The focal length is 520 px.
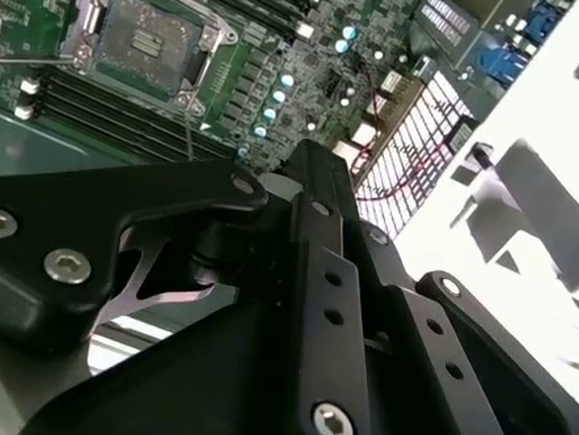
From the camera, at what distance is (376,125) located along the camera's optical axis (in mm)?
337

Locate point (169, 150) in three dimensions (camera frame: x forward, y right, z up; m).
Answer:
(0.373, -0.087, 0.049)

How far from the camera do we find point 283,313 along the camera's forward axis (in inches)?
3.53

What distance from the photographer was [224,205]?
4.24 inches

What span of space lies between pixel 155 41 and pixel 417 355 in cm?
29.9

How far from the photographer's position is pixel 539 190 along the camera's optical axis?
356 mm

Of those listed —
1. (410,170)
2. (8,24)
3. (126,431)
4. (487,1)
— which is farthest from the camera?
(8,24)

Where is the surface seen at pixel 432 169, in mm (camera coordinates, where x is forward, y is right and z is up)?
(231, 63, 21)

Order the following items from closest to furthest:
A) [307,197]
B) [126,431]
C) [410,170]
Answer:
[126,431], [307,197], [410,170]

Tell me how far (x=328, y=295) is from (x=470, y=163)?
0.142 metres

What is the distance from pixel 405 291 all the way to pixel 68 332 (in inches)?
2.51

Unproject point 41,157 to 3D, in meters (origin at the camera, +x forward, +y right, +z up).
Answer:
(0.342, -0.167, 0.040)

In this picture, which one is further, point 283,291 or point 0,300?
point 283,291

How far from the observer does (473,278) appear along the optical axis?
46.0cm

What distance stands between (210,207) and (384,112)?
256 mm

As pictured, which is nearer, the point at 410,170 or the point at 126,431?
the point at 126,431

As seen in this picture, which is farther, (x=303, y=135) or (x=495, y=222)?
(x=495, y=222)

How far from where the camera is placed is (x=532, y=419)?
0.097m

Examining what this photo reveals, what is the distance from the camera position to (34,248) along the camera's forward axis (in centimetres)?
7.5

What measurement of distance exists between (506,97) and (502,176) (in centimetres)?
21.7

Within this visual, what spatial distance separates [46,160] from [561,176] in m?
0.374

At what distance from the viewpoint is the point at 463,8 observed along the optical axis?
0.821 ft

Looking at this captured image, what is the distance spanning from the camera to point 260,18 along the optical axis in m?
0.322
